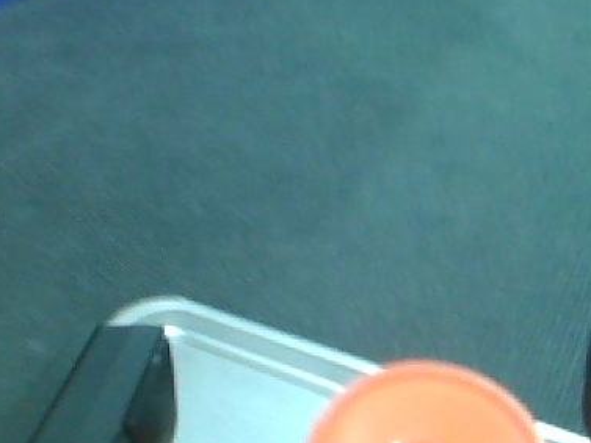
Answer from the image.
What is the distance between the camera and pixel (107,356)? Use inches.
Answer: 3.8 inches.
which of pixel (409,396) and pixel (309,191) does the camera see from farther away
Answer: Pixel (309,191).
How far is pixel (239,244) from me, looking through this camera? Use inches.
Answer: 11.9 inches.
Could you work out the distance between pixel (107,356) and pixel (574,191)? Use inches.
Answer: 10.3 inches.
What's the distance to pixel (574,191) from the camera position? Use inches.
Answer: 12.5 inches.
